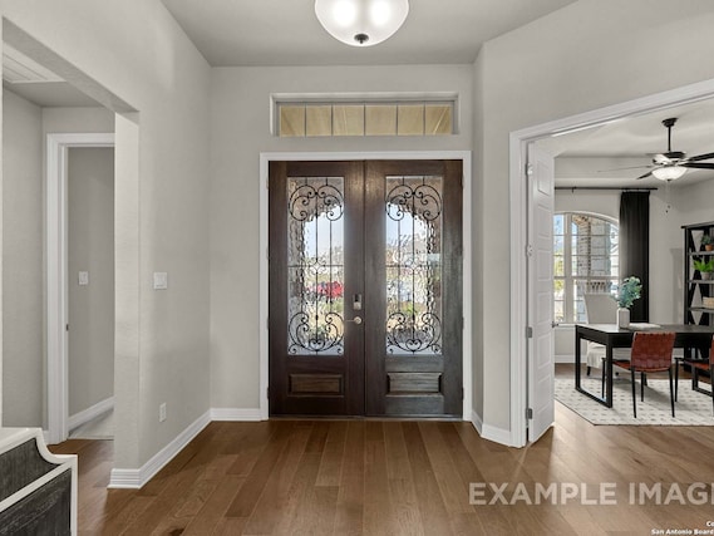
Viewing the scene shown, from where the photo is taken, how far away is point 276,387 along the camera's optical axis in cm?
417

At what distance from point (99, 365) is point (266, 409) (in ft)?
5.35

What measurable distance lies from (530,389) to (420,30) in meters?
2.88

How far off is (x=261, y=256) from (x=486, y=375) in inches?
85.1

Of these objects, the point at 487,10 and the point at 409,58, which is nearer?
the point at 487,10

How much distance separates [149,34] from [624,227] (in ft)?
21.9

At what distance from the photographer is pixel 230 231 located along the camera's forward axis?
414cm

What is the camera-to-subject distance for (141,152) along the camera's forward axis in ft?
9.50

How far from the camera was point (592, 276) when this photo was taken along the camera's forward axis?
716cm

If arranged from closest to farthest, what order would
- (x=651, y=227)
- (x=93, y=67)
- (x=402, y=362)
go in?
(x=93, y=67) < (x=402, y=362) < (x=651, y=227)

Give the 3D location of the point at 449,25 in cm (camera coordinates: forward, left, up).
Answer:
(346, -70, 181)

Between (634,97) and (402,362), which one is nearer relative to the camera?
(634,97)

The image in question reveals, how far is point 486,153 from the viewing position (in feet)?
12.1

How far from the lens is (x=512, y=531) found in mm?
2366

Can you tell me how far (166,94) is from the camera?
10.7 feet

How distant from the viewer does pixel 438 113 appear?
4241mm

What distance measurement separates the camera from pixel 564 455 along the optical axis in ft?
11.1

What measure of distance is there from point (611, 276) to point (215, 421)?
20.0ft

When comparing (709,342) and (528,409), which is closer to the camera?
(528,409)

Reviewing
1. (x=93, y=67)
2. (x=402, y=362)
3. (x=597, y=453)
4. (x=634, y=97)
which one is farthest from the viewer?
(x=402, y=362)

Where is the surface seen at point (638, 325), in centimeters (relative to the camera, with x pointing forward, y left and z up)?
(519, -315, -65)

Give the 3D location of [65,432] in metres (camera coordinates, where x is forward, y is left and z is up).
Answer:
(3.68, 2.31, -1.31)

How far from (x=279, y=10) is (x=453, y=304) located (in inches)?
106
